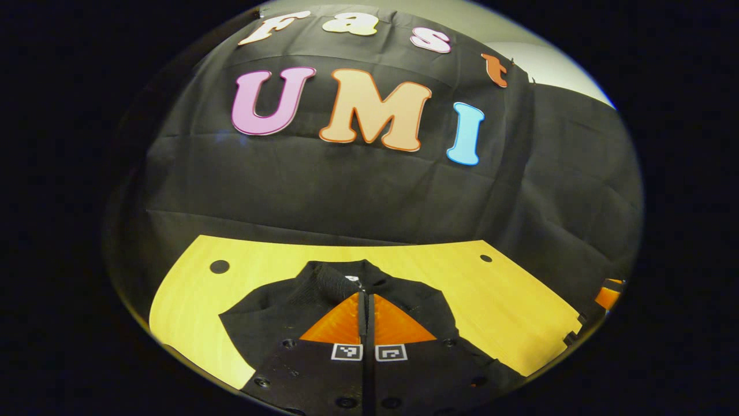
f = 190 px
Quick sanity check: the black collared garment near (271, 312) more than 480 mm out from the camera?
No
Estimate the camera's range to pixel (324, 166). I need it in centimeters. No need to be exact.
I'd estimate 55 cm.
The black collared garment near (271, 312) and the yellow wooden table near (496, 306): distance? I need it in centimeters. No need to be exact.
Around 48 cm.
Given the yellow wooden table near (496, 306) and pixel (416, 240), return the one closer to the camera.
Should be the yellow wooden table near (496, 306).
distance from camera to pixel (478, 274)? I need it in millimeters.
436 mm, roughly.
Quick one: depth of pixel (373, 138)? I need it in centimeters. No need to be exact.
Approximately 54 cm.
